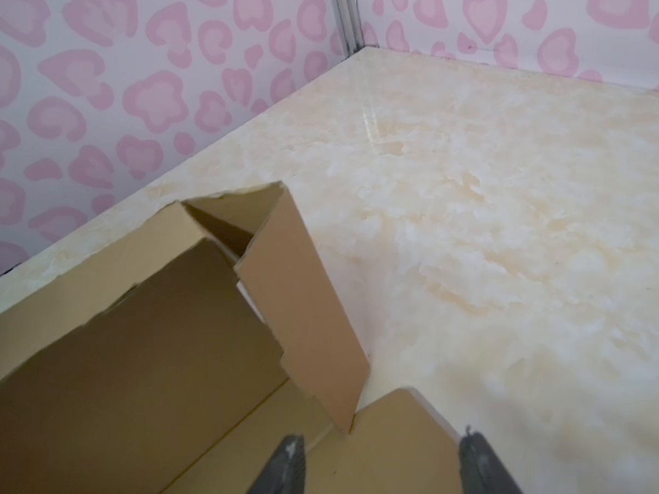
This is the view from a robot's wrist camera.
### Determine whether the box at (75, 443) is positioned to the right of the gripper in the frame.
nope

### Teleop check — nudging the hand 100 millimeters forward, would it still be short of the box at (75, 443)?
nope

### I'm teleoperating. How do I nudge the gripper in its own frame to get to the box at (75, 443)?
157 millimeters to the left; 82 millimeters down; 63 millimeters forward

